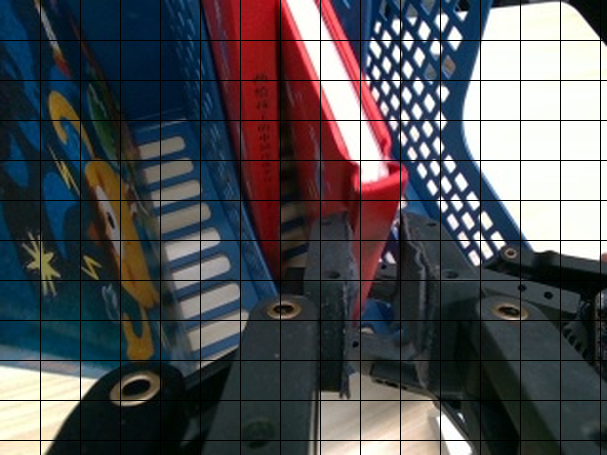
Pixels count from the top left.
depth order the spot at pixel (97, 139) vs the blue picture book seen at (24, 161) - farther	the spot at pixel (97, 139)
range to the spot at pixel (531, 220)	37.2 centimetres
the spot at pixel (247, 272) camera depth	32.4 centimetres
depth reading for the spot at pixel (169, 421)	5.8 centimetres
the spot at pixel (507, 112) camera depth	42.7 centimetres
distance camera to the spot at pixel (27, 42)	16.7 centimetres
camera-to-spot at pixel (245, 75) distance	10.7 centimetres
